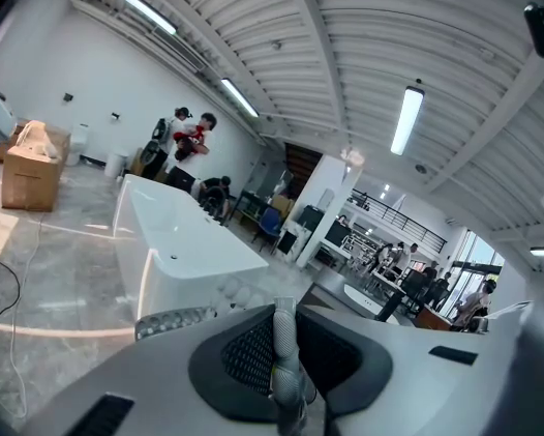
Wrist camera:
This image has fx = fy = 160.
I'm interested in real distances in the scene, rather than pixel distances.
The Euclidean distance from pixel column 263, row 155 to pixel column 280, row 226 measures 346 centimeters.
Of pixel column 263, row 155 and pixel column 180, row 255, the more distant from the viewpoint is pixel column 263, row 155.
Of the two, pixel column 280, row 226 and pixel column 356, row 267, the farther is pixel column 356, row 267.
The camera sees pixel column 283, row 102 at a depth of 294 centimeters.
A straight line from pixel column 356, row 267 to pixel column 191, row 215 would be 481 centimeters long.
